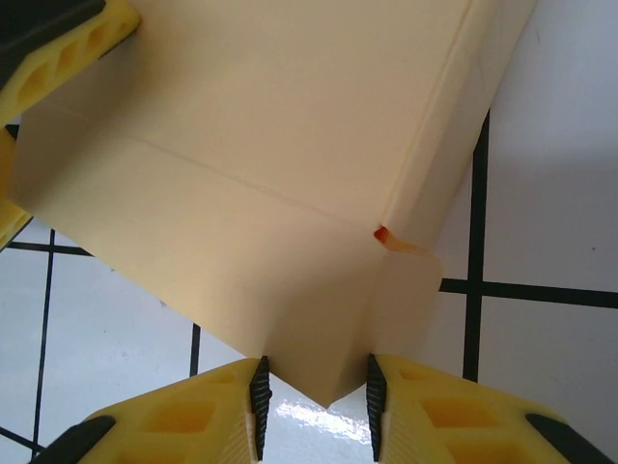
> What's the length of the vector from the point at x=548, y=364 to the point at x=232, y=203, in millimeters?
Approx. 91 mm.
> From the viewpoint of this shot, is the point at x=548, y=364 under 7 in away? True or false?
True.
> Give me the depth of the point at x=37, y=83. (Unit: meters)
Approx. 0.085 m.
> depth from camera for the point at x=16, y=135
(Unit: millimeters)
Approx. 155 mm.
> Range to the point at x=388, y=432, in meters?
Approx. 0.073 m.
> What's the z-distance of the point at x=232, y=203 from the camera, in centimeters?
Approx. 9.4 cm.
